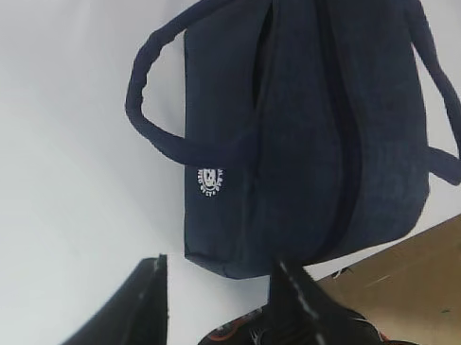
1. What lateral offset separates the bag at (304, 151) from the gripper's fingertips (meters)?
Looks like 0.048m to the right.
2. Estimate the distance from the camera to the round white logo. I need it in meters.
Roughly 0.359m from the viewpoint.
3. How far ahead of the fingertips, in the direction they point, is the bag at (304, 151) (meters)?
The bag at (304, 151): 0.140m.
4. Follow the gripper's pointing line: does it get within 0.03m of the round white logo? Yes or no?
No.
